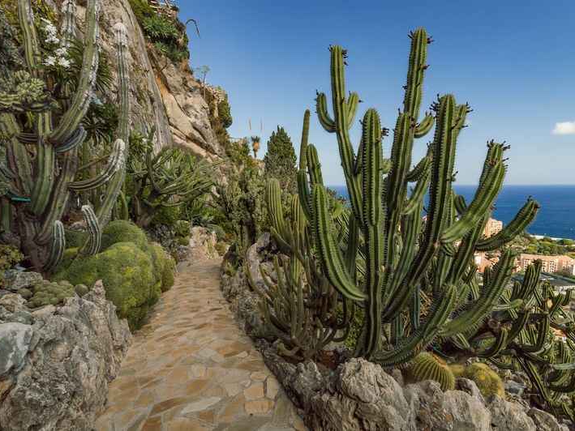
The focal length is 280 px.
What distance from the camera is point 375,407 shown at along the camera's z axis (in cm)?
213

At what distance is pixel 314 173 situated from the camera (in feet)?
9.93

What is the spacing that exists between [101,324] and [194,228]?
972 centimetres

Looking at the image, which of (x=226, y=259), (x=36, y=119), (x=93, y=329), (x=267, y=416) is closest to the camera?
(x=267, y=416)

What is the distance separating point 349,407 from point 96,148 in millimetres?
8486

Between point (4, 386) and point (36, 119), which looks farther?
point (36, 119)

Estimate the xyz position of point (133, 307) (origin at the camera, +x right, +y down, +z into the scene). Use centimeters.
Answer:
(-239, 143, 436)

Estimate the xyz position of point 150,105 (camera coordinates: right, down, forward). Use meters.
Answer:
(-7.05, -5.65, 14.45)

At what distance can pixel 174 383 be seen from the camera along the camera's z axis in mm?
3277

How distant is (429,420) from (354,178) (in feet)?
6.81

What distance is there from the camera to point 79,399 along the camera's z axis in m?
2.49

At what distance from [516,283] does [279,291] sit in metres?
2.84

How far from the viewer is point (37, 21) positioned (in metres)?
4.79

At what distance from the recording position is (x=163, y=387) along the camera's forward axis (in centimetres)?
321

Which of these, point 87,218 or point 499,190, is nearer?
point 499,190

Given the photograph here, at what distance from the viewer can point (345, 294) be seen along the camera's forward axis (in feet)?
7.90

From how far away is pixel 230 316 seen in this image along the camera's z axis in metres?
5.26

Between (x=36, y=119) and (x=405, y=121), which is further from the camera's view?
(x=36, y=119)

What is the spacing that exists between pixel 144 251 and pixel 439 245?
5219 millimetres

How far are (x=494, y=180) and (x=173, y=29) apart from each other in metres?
22.4

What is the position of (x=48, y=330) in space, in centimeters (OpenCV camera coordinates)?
(-207, 100, 244)

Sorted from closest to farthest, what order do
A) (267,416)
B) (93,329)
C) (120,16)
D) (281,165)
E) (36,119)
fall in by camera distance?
(267,416) < (93,329) < (36,119) < (120,16) < (281,165)

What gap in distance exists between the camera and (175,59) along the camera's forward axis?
19.5m
